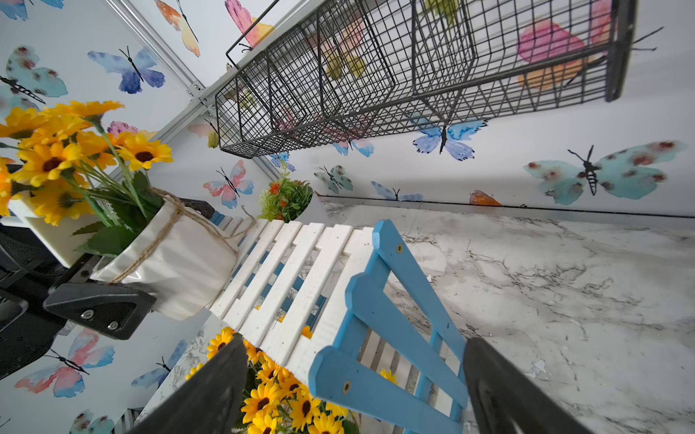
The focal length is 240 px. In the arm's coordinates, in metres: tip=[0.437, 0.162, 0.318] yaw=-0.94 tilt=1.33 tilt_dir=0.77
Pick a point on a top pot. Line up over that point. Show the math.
Top pot: pixel (180, 263)
Going straight down, the gripper lands: below the image
Error right in the image ≈ -0.177 m
Error up in the image ≈ 0.100 m
Image right, in the arm's axes = (cos(yaw), sin(yaw)) = (cos(-0.94), sin(-0.94)) = (0.590, -0.808)
Image up, in the arm's axes = (-sin(yaw), cos(yaw)) = (0.808, 0.590)
Move = error right × image right + error up × image up = -0.177 × (0.590, -0.808) + 0.100 × (0.808, 0.590) = (-0.024, 0.202) m
New position = tip + move = (0.437, 0.162) + (-0.024, 0.202) = (0.413, 0.364) m
Length of the move = √((-0.024)² + 0.202²) = 0.203 m
Already lined up (within 0.02 m)? 0.203 ≥ 0.02, so no
